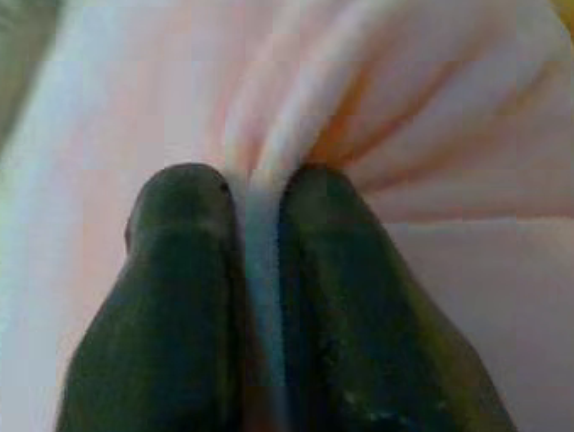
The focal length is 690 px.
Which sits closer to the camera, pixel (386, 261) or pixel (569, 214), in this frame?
Pixel (386, 261) is nearer.
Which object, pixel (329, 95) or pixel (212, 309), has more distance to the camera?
Pixel (329, 95), it's more distant.
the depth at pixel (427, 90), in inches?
Roughly 4.5 inches.
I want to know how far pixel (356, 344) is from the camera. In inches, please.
Somewhere near 2.6 inches.
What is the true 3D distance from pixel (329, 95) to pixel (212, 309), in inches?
Around 1.8 inches.
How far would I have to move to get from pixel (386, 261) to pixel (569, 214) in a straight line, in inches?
2.3 inches or so.
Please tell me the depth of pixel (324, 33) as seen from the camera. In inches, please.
Looks like 4.4 inches.
